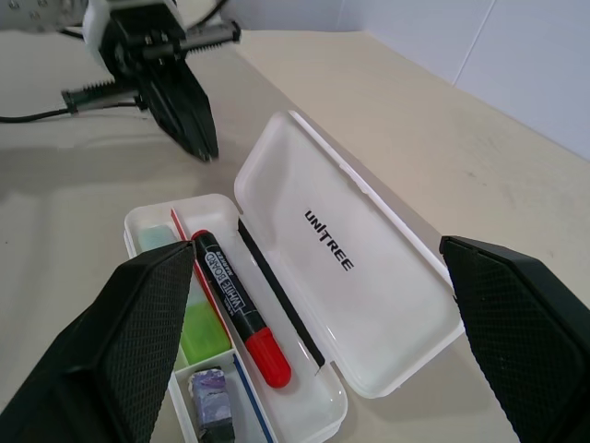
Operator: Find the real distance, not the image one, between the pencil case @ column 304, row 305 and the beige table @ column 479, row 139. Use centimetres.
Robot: Looks like 40.3 centimetres.
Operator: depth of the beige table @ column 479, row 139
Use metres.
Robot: Maybe 0.502 metres.
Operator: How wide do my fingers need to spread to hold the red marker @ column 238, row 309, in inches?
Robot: Close to 0.6 inches.
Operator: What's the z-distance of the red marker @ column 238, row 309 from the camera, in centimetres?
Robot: Around 22.4 centimetres.
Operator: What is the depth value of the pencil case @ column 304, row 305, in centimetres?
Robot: I'd estimate 23.5 centimetres.
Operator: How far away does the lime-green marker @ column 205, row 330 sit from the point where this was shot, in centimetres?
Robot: 20.6 centimetres, roughly.
